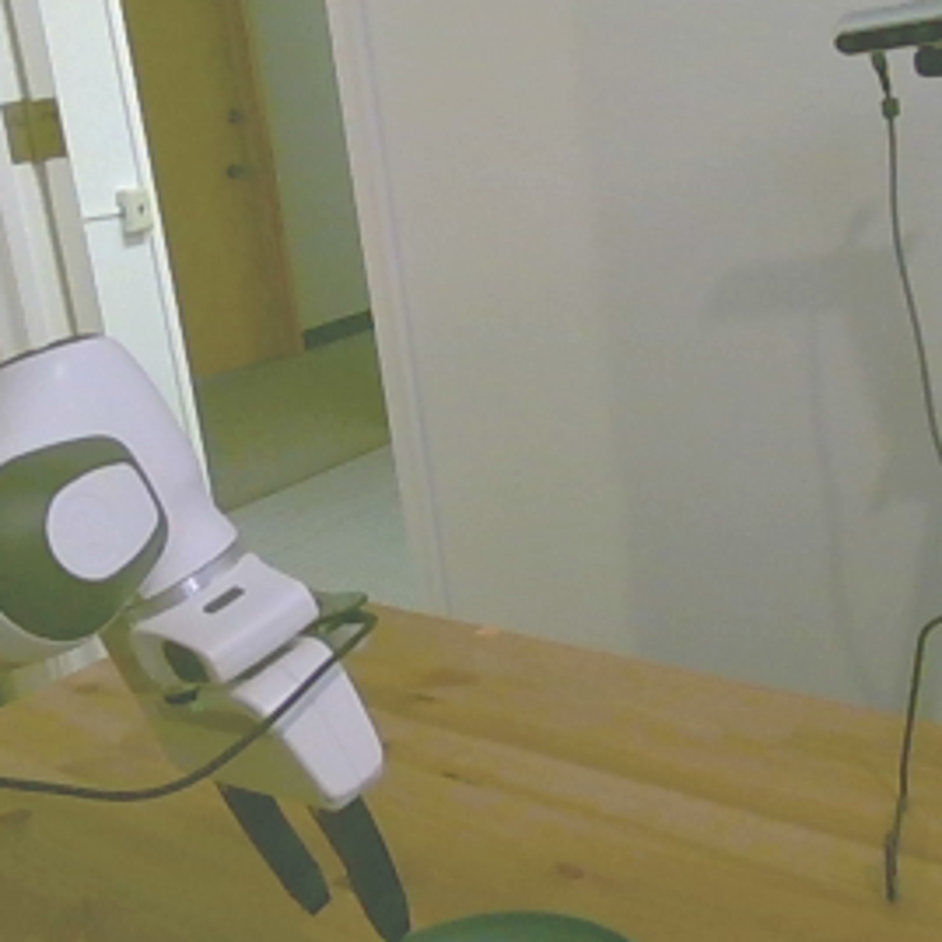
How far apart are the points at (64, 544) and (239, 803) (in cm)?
25.0
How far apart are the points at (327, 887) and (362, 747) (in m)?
0.18
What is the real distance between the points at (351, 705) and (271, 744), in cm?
4.8
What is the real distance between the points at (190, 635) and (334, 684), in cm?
7.3
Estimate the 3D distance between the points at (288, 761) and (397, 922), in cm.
12.1
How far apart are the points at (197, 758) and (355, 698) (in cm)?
15.4
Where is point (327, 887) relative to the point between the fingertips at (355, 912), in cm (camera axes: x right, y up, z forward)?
-1.9, 0.1, 3.6
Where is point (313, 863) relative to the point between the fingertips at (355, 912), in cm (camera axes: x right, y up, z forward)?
-2.7, 1.7, 3.2
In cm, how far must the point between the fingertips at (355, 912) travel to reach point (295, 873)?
4.6
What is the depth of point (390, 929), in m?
0.71
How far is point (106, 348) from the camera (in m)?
0.68
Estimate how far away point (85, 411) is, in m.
0.65
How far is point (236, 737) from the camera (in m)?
0.70
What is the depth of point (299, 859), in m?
0.78
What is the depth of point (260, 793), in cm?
77.3
